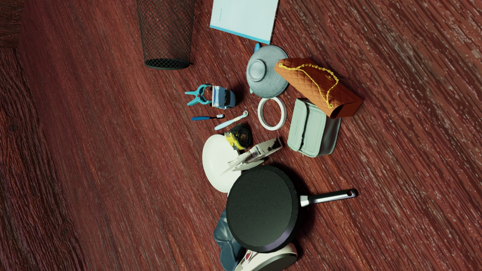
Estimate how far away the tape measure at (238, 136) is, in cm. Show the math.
Edges: (232, 127), (246, 148)
Real size: about 7.2 cm
Size in the image = sqrt((246 - 232)^2 + (148 - 127)^2) = 25 px
Focal length: about 350 px
Distance from the camera = focal length * real size / size in the image = 350 * 7.2 / 25 = 100.8 cm
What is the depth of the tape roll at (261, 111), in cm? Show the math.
Edges: (272, 97), (272, 130)
Real size: about 8.8 cm
Size in the image = 130 - 97 = 33 px
Distance from the camera = focal length * real size / size in the image = 350 * 8.8 / 33 = 93.3 cm
